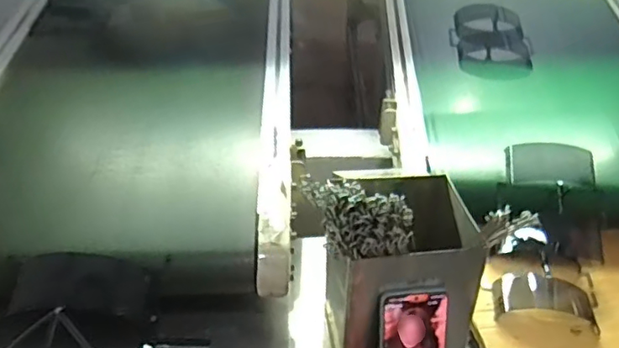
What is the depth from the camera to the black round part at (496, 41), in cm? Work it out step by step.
Opposite edges: (450, 41), (529, 41)
Real span across the line of sight ≈ 16.2 cm
Span in pixels = 529 − 450 = 79 px
Focal length ≈ 560 px
Distance = focal length × real span ÷ span in pixels = 560 × 16.2 ÷ 79 = 114.8 cm
